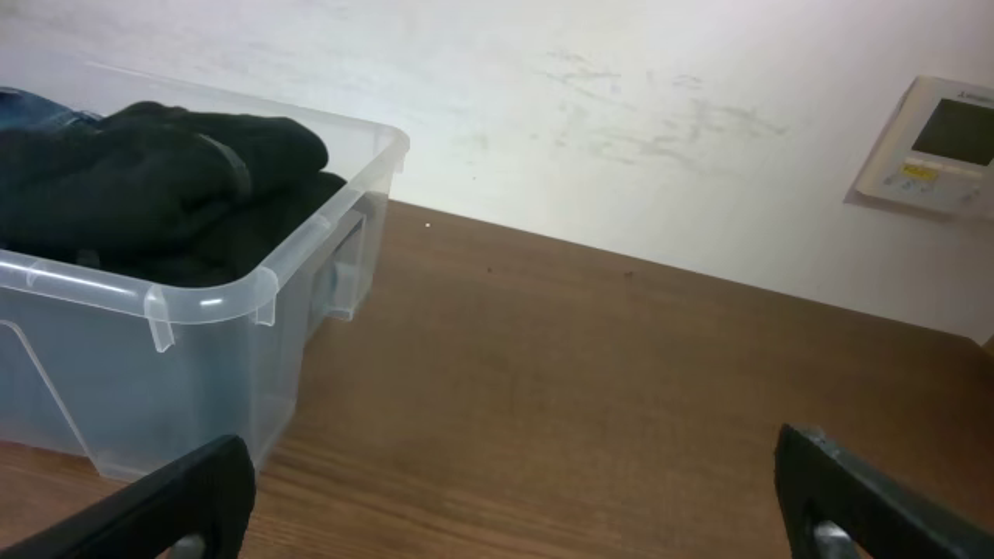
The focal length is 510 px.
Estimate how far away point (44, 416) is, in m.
0.244
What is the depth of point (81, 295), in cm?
17.8
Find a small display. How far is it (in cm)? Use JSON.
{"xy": [957, 134], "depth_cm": 50.0}
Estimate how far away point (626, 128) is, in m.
0.561
